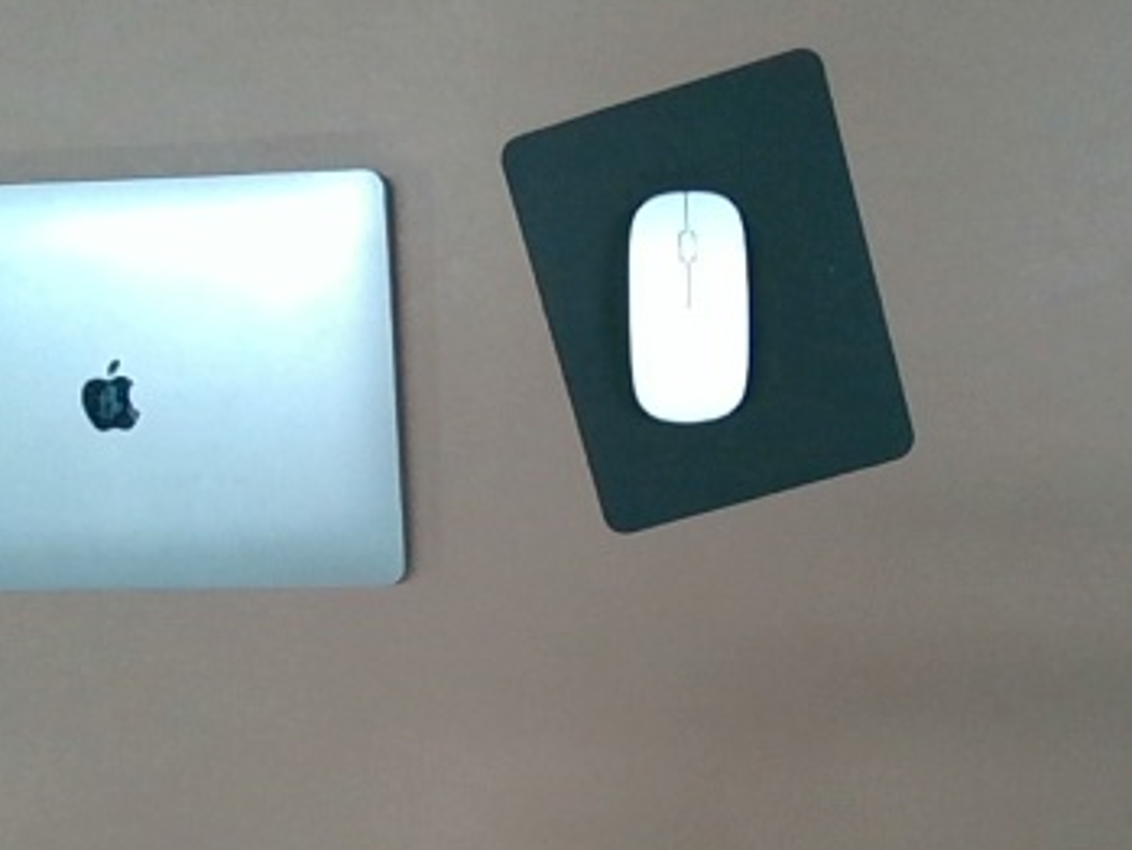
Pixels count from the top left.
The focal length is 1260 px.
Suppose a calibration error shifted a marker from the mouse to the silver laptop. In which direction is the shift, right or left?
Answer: left
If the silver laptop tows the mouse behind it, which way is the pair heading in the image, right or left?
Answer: left
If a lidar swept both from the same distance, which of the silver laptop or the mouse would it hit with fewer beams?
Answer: the mouse
